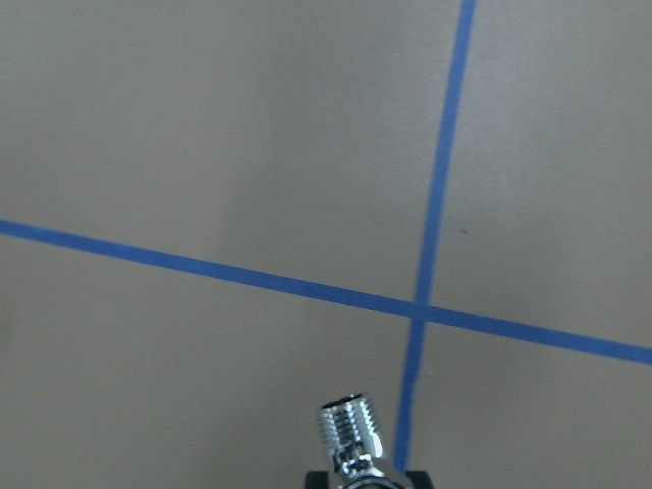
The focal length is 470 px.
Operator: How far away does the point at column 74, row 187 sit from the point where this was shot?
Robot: I'd estimate 34.4 centimeters.
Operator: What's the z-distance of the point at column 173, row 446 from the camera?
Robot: Maybe 30.8 centimeters.
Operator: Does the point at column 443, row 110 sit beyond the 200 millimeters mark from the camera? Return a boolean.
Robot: True
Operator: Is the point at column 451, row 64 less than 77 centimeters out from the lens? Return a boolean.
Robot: True
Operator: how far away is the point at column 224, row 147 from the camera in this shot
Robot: 33.8 centimeters from the camera.
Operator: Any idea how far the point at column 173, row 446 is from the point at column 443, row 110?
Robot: Around 29.0 centimeters, point to point.
